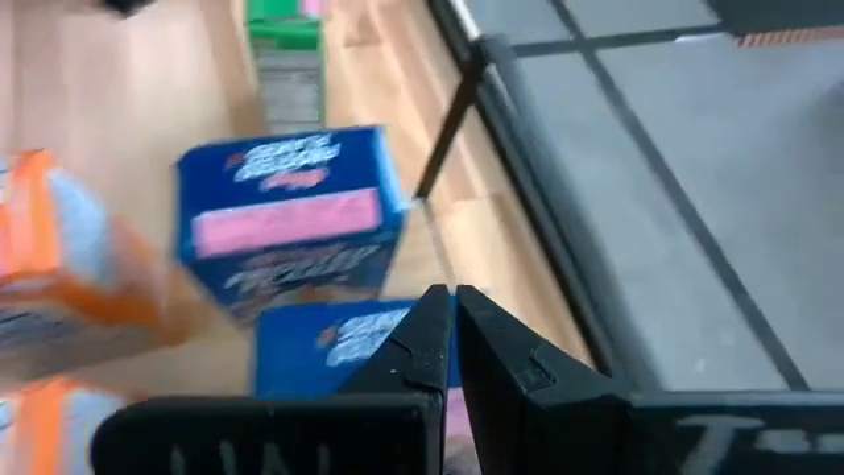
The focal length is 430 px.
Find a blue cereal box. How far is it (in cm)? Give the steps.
Position in the image: (294, 205)
Opposite edges: (177, 239), (405, 213)
Size in pixels = √((405 - 177)² + (239 - 213)²) = 229 px
Real size ≈ 7.1 cm
Distance = focal length × real size / size in pixels = 430 × 7.1 / 229 = 13.3 cm
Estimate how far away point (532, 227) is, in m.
0.350
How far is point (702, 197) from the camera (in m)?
1.570
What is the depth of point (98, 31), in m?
0.353
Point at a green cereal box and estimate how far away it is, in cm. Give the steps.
Position in the image: (282, 20)
Opposite edges: (256, 67), (323, 64)
Size in pixels = √((323 - 256)² + (67 - 64)²) = 67 px
Real size ≈ 3.9 cm
Distance = focal length × real size / size in pixels = 430 × 3.9 / 67 = 25.0 cm
